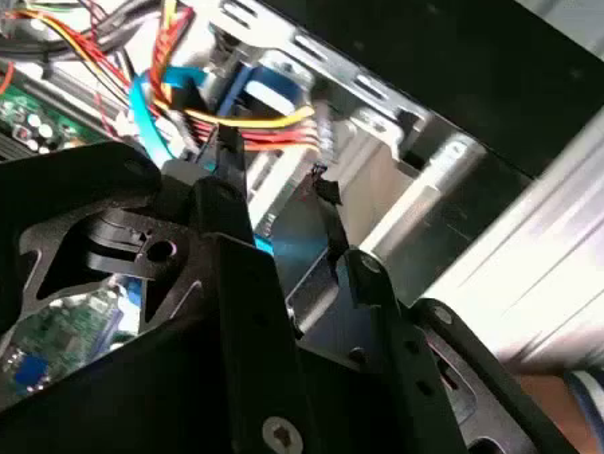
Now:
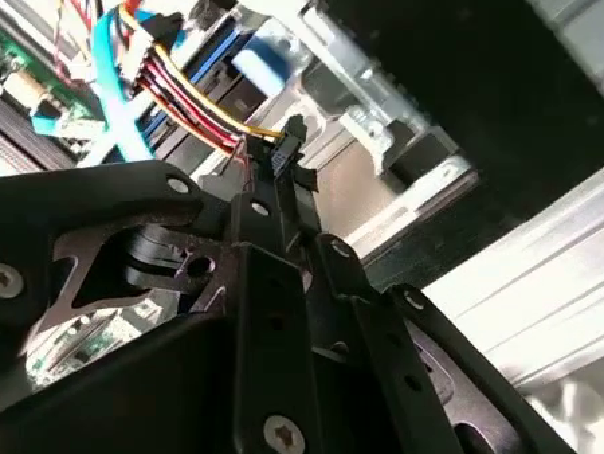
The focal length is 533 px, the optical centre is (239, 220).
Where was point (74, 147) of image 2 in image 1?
hidden
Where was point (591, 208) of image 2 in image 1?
out of view
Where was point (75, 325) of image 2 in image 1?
hidden
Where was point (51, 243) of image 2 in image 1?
on the gripper
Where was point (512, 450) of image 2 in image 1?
on the gripper
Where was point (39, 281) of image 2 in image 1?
on the gripper
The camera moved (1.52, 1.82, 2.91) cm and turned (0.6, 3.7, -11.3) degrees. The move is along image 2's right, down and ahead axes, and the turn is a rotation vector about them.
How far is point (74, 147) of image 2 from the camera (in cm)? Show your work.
In image 1: hidden, so can't triangulate
Depth by eye ≈ 33.3 cm
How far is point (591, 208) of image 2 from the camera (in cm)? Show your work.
In image 1: out of view, so can't triangulate
Depth by eye ≈ 32.7 cm
